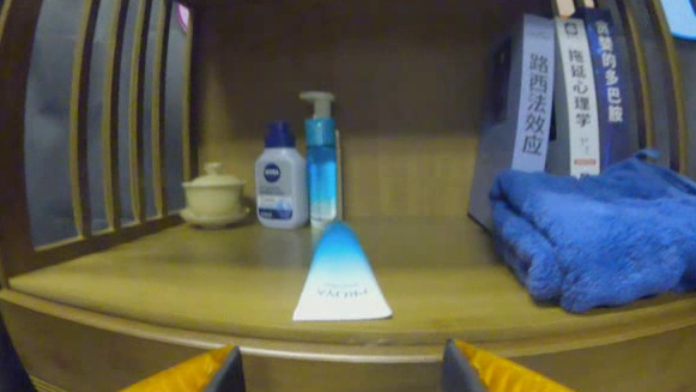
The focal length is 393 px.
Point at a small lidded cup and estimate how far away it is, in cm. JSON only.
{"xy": [214, 196], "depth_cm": 45.6}
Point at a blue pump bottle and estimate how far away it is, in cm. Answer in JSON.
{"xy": [320, 157], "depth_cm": 46.3}
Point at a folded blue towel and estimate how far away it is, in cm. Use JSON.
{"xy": [627, 232], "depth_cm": 16.7}
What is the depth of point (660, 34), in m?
0.231
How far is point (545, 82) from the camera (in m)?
0.326
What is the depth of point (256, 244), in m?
0.383
